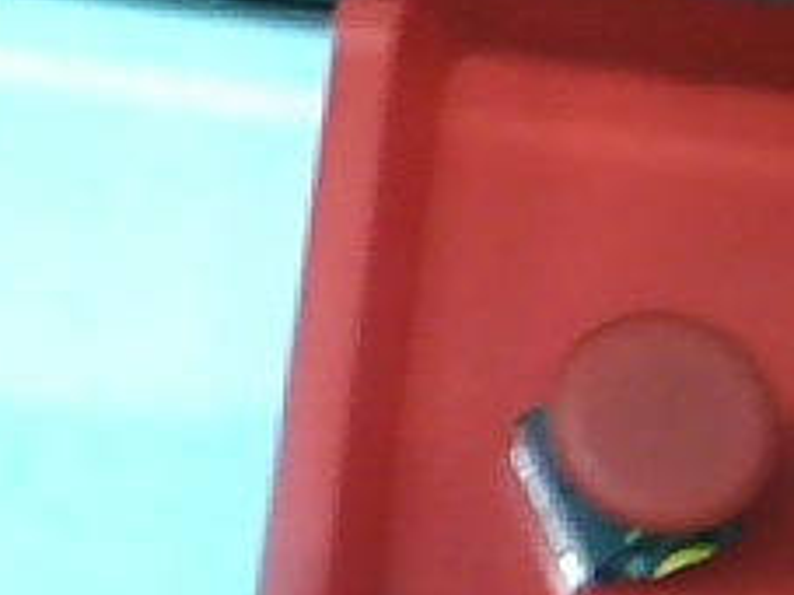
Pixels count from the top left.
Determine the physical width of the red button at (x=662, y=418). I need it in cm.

3.6 centimeters

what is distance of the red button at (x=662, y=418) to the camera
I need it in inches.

11.1 inches

